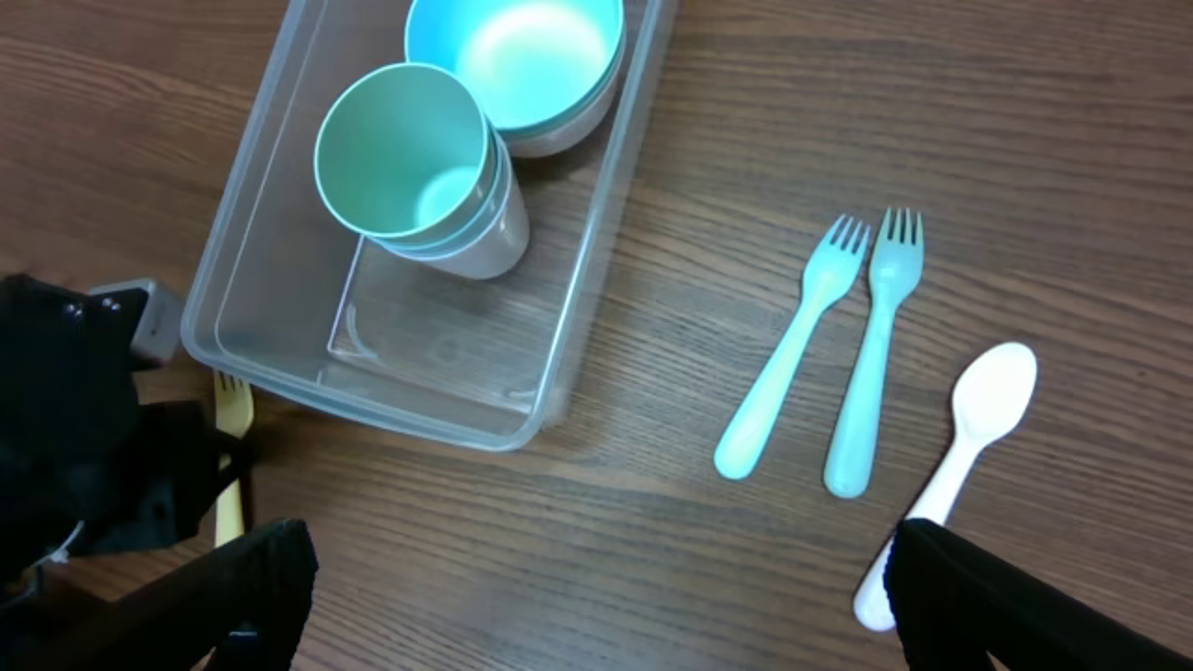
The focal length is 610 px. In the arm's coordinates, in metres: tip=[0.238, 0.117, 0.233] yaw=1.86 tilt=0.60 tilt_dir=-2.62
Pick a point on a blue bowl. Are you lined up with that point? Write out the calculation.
Blue bowl: pixel (528, 49)
Where the gripper would land if it went straight down: (661, 462)
Offset right in the picture ≈ -0.077 m
Offset up in the picture ≈ 0.246 m
Picture right, in the arm's axes = (cos(yaw), sin(yaw)) = (cos(1.86), sin(1.86)) = (-0.285, 0.958)
Picture up, in the arm's axes = (-sin(yaw), cos(yaw)) = (-0.958, -0.285)
Move = offset right × picture right + offset up × picture up = -0.077 × (-0.285, 0.958) + 0.246 × (-0.958, -0.285) = (-0.214, -0.144) m
New position = tip + move = (0.238, 0.117) + (-0.214, -0.144) = (0.024, -0.027) m
Length of the move = √((-0.214)² + (-0.144)²) = 0.258 m
Lined up (within 0.02 m)? 0.258 ≥ 0.02, so no
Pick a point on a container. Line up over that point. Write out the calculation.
Container: pixel (424, 353)
Where the gripper would land if it went straight down: (661, 462)
Offset right in the picture ≈ -0.143 m
Offset up in the picture ≈ 0.062 m
Picture right, in the arm's axes = (cos(yaw), sin(yaw)) = (cos(1.86), sin(1.86)) = (-0.285, 0.958)
Picture up, in the arm's axes = (-sin(yaw), cos(yaw)) = (-0.958, -0.285)
Move = offset right × picture right + offset up × picture up = -0.143 × (-0.285, 0.958) + 0.062 × (-0.958, -0.285) = (-0.019, -0.155) m
New position = tip + move = (0.238, 0.117) + (-0.019, -0.155) = (0.219, -0.038) m
Length of the move = √((-0.019)² + (-0.155)²) = 0.156 m
Lined up before moving (within 0.02 m)? 0.156 ≥ 0.02, so no
